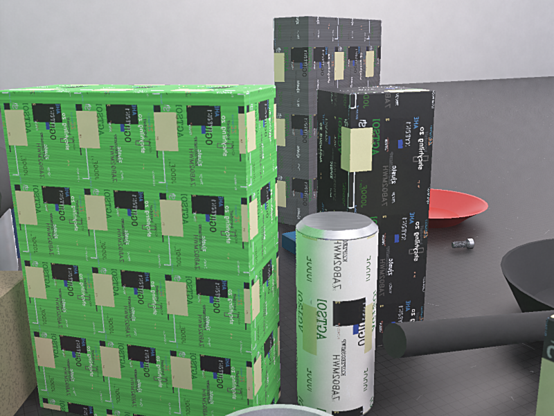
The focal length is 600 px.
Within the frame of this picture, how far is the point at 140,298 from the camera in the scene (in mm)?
373

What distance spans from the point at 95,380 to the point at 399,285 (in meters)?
0.244

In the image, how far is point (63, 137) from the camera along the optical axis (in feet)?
1.179

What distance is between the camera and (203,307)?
1.185 ft

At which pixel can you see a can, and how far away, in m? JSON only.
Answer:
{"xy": [336, 312], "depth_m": 0.374}

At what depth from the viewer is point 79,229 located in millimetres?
373

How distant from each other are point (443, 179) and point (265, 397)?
814 millimetres

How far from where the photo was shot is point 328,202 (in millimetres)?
497

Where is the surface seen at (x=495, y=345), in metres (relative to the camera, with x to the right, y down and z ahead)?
(0.151, 0.095, 0.413)

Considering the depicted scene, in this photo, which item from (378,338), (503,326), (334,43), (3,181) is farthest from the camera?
(334,43)

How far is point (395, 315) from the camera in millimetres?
495

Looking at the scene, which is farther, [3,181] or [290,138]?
[290,138]

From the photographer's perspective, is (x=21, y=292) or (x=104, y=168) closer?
(x=104, y=168)

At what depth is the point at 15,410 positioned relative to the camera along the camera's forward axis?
0.414 metres

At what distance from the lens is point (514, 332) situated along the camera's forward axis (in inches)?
16.40

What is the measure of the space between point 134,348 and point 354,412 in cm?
15.0

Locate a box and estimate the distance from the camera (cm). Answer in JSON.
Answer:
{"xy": [148, 245], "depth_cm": 36.1}

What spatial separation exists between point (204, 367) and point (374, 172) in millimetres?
194

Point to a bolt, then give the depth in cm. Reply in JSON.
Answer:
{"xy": [464, 244], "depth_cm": 73.0}

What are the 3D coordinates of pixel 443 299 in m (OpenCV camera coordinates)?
(0.164, 0.091, 0.589)
